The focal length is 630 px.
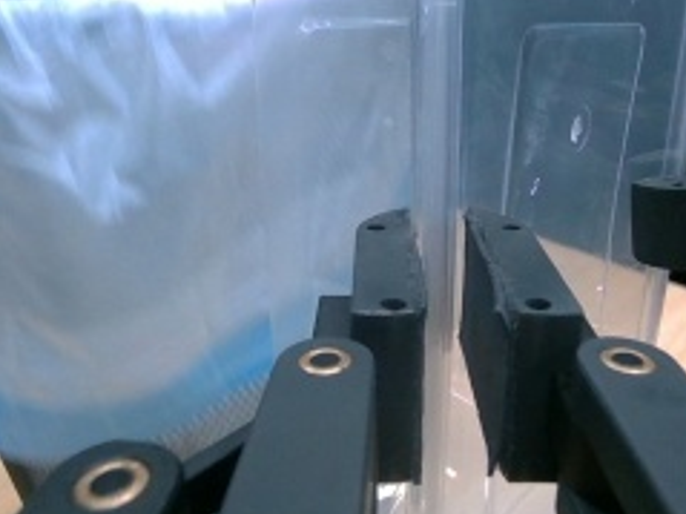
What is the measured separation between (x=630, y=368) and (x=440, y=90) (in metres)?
0.046

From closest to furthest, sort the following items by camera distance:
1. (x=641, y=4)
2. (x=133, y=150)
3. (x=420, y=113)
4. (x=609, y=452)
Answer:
(x=609, y=452) < (x=420, y=113) < (x=641, y=4) < (x=133, y=150)

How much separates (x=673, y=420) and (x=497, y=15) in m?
0.137

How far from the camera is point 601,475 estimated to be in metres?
0.067

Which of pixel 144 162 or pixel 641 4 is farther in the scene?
pixel 144 162

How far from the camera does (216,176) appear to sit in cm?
21.8

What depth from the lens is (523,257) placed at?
0.090 m

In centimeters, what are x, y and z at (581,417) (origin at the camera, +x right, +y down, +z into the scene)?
(2.7, 1.8, 6.9)

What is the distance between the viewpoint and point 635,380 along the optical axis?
6.6cm

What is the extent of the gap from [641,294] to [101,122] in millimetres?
177

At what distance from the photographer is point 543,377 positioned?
7.8 cm

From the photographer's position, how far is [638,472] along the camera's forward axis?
0.055m

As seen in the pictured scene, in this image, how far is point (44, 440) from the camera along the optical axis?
21.0 cm

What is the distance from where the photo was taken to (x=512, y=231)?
0.100 m

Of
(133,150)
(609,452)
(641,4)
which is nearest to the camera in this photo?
(609,452)

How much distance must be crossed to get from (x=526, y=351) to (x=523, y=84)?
12.1 cm

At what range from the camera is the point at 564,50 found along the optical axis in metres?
0.170

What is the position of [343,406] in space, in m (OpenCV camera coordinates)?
(0.000, 0.015, 0.063)

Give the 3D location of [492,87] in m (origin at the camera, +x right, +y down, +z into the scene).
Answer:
(0.043, -0.049, 0.177)

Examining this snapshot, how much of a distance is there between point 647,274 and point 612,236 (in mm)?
15

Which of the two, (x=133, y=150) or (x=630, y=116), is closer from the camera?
(x=630, y=116)

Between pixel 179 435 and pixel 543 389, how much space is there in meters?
0.157

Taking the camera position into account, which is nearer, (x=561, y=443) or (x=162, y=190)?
(x=561, y=443)
